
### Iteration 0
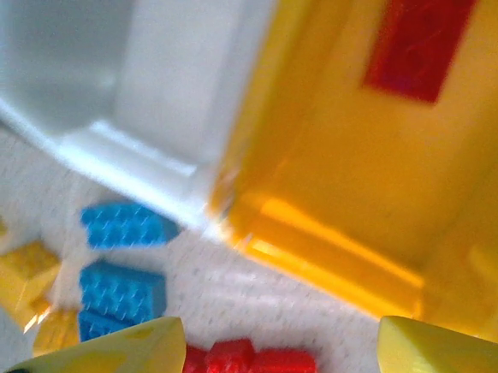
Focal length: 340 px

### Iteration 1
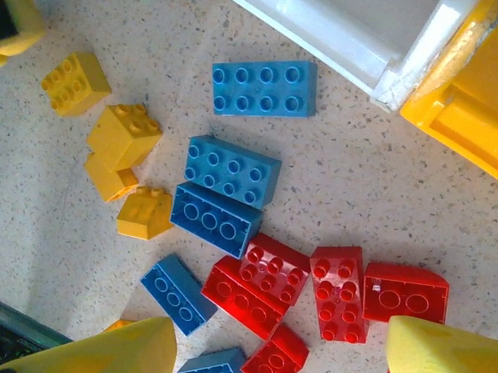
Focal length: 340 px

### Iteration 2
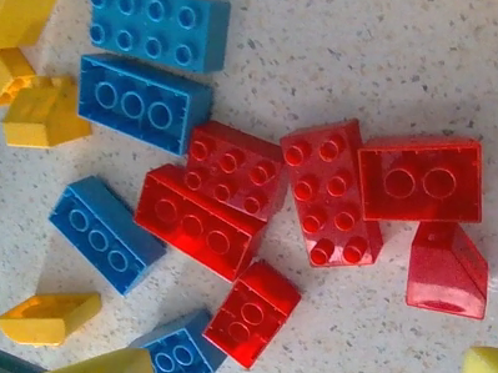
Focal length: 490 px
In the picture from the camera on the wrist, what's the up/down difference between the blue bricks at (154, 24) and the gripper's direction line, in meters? 0.042 m up relative to the gripper axis.
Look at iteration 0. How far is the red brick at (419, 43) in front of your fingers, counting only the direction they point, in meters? Roughly 0.109 m.
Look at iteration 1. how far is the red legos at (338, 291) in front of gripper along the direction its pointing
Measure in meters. 0.107 m or so.
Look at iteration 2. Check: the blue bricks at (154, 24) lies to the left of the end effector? yes
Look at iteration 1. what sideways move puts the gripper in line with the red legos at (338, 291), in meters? 0.040 m to the right to line up with the red legos at (338, 291).
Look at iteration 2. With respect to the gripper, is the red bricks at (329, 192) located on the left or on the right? The red bricks at (329, 192)? right.
